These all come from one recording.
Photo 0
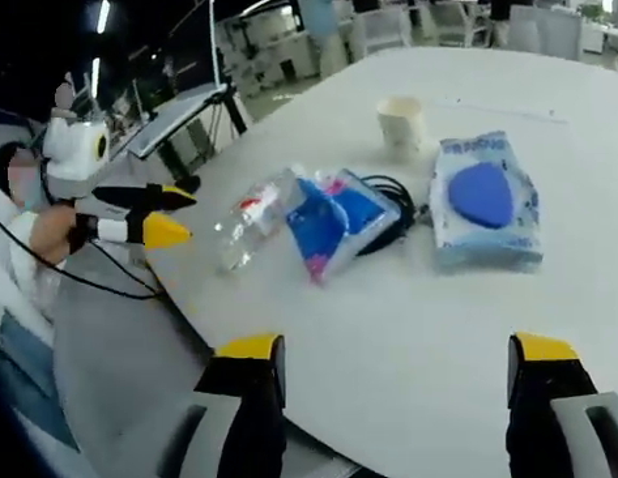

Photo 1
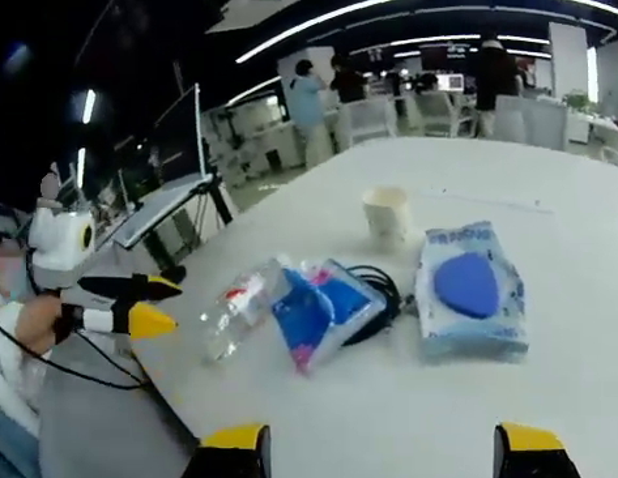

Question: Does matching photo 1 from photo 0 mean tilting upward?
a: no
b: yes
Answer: b

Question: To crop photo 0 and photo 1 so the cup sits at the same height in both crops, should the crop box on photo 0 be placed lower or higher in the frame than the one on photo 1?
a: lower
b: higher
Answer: b

